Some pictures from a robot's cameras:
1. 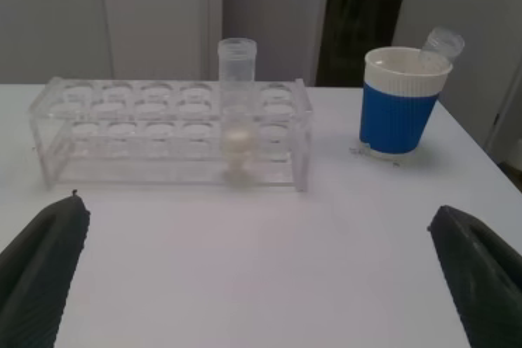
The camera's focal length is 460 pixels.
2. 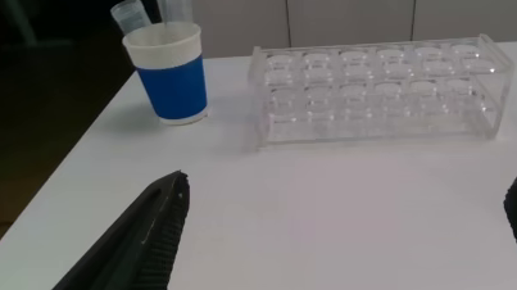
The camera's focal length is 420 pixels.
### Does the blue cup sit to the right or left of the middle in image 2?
left

